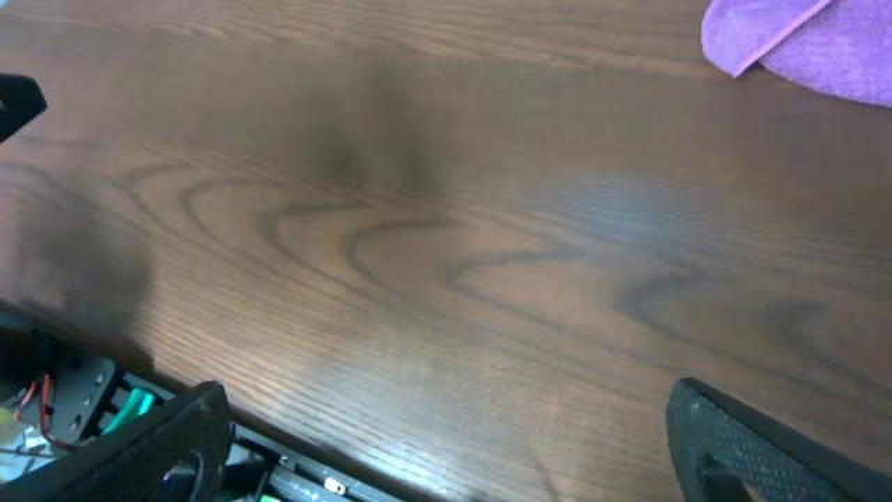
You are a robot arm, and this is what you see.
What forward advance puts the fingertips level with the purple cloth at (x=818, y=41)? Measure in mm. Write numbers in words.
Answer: two hundred ninety-nine millimetres
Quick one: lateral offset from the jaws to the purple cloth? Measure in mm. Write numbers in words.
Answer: right two hundred seventy-nine millimetres
